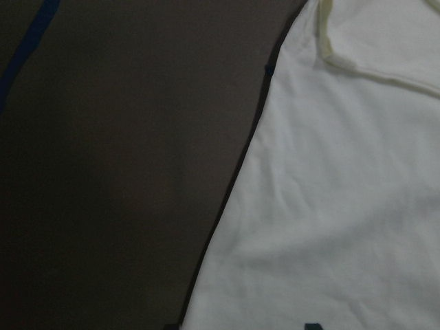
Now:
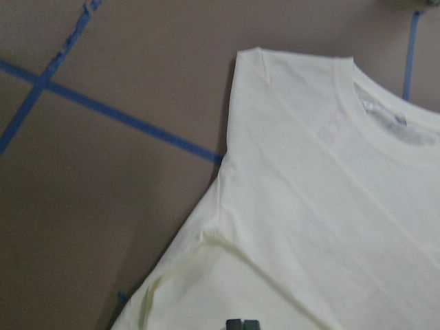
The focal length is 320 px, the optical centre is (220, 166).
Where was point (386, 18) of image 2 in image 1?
out of view
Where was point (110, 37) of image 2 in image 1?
out of view
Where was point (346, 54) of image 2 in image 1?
out of view
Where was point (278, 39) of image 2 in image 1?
out of view
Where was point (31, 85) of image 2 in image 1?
out of view
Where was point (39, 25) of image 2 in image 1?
out of view
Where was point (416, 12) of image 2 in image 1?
out of view
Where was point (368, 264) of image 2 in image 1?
out of view
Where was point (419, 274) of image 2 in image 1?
out of view
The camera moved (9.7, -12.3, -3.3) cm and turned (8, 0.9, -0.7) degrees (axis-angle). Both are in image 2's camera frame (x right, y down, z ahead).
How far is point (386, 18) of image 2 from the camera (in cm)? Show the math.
Match in image 1: out of view, so can't triangulate
Estimated depth ≈ 46.7 cm
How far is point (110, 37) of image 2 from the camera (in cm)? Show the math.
Match in image 1: out of view, so can't triangulate
Estimated depth ≈ 34.8 cm
